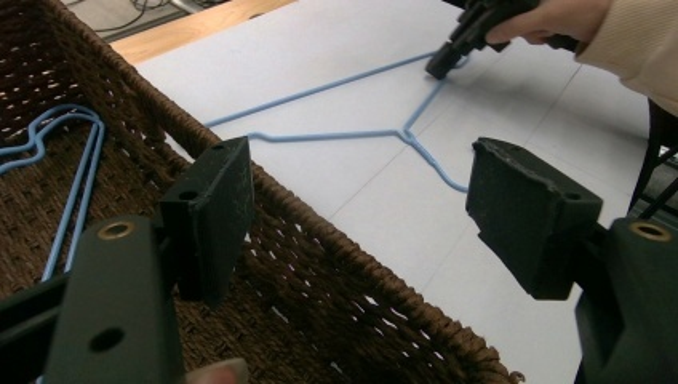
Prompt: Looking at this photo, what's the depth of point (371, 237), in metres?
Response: 0.279 metres

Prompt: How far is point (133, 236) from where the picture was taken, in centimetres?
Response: 7.0 centimetres

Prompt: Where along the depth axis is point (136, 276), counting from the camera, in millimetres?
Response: 60 millimetres

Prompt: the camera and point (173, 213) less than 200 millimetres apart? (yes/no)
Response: Yes

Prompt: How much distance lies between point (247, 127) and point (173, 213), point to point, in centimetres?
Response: 28.4 centimetres

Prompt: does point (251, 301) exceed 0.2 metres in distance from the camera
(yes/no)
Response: Yes

